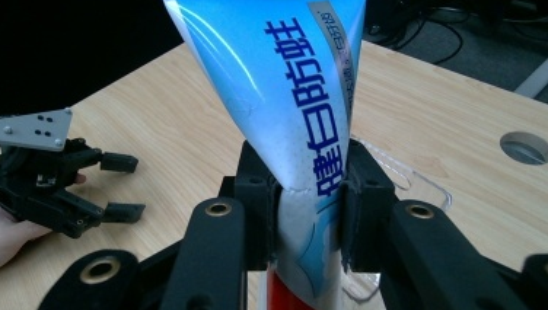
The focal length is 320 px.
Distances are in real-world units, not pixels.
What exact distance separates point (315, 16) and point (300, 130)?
29 mm

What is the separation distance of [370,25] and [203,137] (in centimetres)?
144.2

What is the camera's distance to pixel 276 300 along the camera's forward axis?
0.09 metres

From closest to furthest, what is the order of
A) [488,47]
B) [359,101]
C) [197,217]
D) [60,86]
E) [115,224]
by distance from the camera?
[197,217] → [115,224] → [359,101] → [60,86] → [488,47]

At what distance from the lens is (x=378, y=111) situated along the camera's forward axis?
1.361ft

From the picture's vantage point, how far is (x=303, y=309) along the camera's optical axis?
0.09 metres

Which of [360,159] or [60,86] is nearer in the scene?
[360,159]

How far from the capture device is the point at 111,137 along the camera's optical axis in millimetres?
456

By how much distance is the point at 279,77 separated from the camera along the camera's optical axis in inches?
2.94

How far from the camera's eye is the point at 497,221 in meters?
0.30

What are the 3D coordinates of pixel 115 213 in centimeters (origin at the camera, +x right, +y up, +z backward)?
(-16.2, -6.0, -32.5)

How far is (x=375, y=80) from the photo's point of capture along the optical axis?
0.46m

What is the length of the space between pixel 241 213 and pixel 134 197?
350mm

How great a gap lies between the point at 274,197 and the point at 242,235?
0.02 metres

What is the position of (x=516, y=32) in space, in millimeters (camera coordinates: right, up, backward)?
(1185, 598, -1522)

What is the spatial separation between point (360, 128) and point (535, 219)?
0.20 m

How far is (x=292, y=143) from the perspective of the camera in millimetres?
77

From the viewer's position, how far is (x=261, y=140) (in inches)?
3.02

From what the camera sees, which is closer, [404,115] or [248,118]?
[248,118]

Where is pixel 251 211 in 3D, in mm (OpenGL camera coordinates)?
(-6, -14, -79)

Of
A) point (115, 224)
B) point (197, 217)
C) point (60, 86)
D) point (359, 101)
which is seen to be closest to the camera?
point (197, 217)

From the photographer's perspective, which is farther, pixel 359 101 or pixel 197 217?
pixel 359 101

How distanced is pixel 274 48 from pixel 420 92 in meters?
0.41
